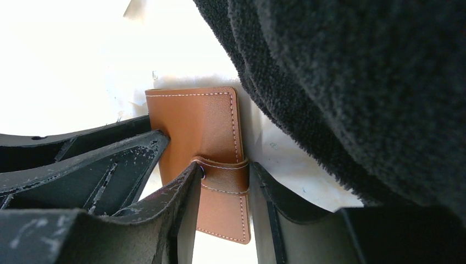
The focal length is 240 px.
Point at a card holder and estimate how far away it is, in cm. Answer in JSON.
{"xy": [193, 121], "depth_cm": 15.6}
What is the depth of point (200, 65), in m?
0.15
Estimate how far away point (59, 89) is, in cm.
27.0
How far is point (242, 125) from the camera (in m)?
0.15
